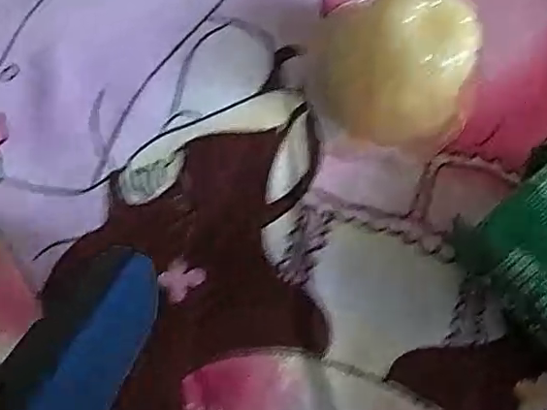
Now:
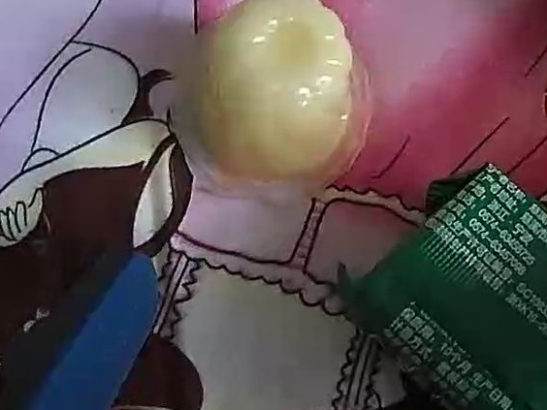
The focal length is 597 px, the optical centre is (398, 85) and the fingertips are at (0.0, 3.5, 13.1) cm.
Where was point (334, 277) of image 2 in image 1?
[449, 228]
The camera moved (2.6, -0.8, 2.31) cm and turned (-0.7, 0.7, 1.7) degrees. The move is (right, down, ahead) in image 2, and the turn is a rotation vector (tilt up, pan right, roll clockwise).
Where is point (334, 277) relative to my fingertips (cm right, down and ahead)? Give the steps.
Match in image 1: (449, 228)
Lens distortion: small
With the camera's turn undone = (449, 228) rotated by (0.7, -0.7, -1.7) degrees = (446, 219)
Parallax in x = 446 - 334 = 112 px
Pixels from centre = 446 - 398 = 48 px
Depth = (focal length · move right - pixels from centre · move ahead) / parallax = (597 · 2.6 - 48 · 2.31) / 112 = (1552.2 - 110.88) / 112 = 1441.32 / 112 = 12.9 cm
Right of the camera ≈ -1.4 cm
Down from the camera ≈ 4.3 cm
From the fingertips = (right, down, depth) - fingertips = (-1.4, 4.3, 12.9) - (0.0, 3.5, 13.1) = (-1.4, 0.8, -0.2) cm
Between the fingers? yes
